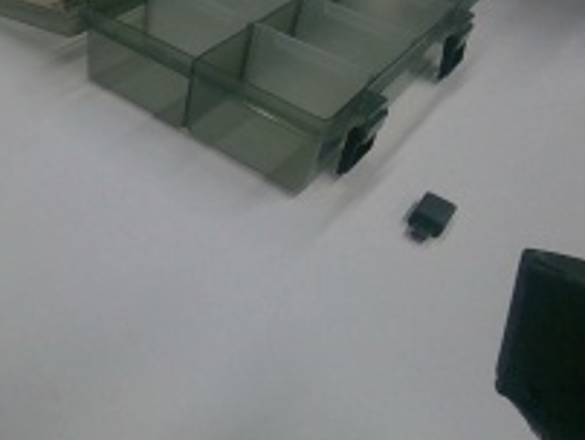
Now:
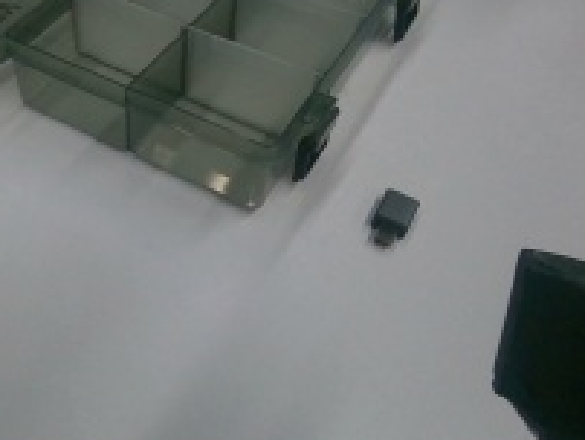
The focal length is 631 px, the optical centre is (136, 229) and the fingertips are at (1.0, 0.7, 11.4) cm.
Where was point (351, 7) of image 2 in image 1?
[405, 28]
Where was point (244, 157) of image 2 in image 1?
[299, 128]
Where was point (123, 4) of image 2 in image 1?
out of view
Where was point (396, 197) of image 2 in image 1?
[434, 199]
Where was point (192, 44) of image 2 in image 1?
[256, 39]
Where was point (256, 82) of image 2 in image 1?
[310, 81]
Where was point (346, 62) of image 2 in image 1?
[397, 71]
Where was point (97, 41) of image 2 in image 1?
[165, 32]
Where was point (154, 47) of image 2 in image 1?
[222, 34]
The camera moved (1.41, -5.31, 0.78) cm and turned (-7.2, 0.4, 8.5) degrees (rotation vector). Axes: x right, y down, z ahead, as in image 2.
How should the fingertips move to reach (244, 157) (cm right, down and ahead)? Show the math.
Match in image 1: (299, 128)
Lens distortion: small
With the camera's turn undone = (299, 128) rotated by (7.2, -0.4, -8.5) degrees = (276, 21)
Parallax in y = 21 − 157 = -136 px
Pixels from centre = 21 − 229 = -208 px
Depth = (focal length × move down − pixels from centre × move ahead) ÷ parallax = (631 × (-5.31) − (-208) × 0.78) ÷ (-136) = (-3350.61 − (-162.24)) ÷ (-136) = -3188.37 ÷ (-136) = 23.4 cm
Right of the camera = (x − centre x) × depth ÷ focal length = (244 − 136) × 23.4 ÷ 631 = 4.0 cm
Down from the camera = (y − centre y) × depth ÷ focal length = (157 − 229) × 23.4 ÷ 631 = -2.7 cm
Offset = (right, down, depth) − fingertips = (4.0, -2.7, 23.4) − (1.0, 0.7, 11.4) = (3.0, -3.4, 12.0) cm
Between the fingers? no
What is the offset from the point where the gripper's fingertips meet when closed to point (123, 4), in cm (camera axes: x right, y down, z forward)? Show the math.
Match in image 1: out of view, so can't triangulate
Depth ≈ 28.8 cm
Right of the camera = (x − centre x) × depth ÷ focal length = (123 − 136) × 28.8 ÷ 631 = -0.6 cm
Down from the camera = (y − centre y) × depth ÷ focal length = (4 − 229) × 28.8 ÷ 631 = -10.3 cm
Offset = (right, down, depth) − fingertips = (-0.6, -10.3, 28.8) − (1.0, 0.7, 11.4) = (-1.6, -11.0, 17.4) cm
Between the fingers? no
